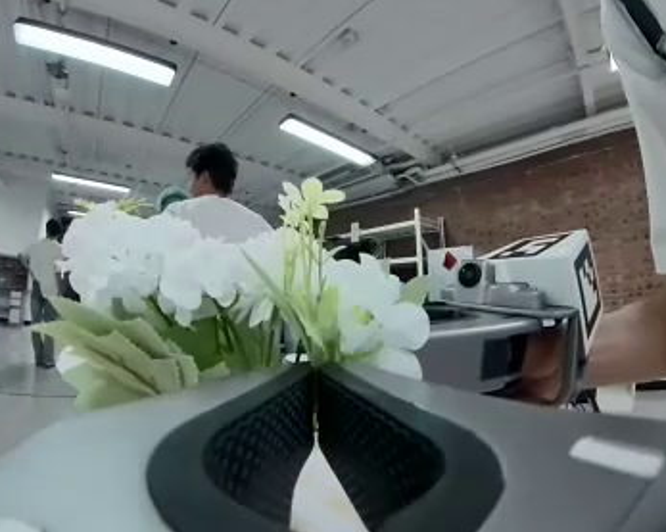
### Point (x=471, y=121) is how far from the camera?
3.16 metres

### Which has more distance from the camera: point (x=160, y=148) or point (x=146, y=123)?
Point (x=160, y=148)

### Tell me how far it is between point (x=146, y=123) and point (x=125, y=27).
1.59 metres

